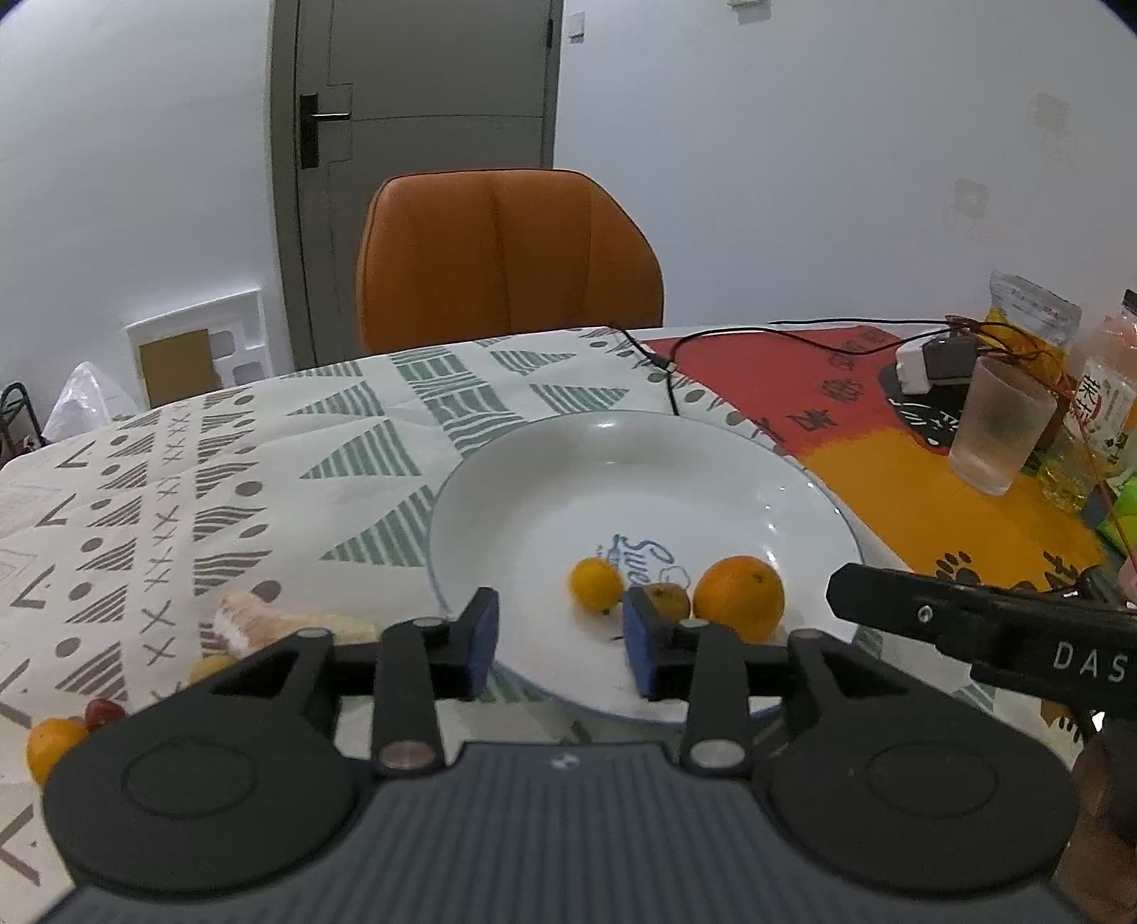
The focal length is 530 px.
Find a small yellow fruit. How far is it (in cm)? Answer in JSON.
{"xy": [595, 583], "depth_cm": 22.7}
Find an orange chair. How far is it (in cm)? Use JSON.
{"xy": [509, 259], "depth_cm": 74.9}
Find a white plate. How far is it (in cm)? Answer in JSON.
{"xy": [710, 463], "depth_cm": 30.8}
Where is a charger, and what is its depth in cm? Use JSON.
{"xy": [917, 366], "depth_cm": 48.4}
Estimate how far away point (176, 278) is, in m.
1.19
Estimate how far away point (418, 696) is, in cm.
7.4
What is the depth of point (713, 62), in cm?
84.9
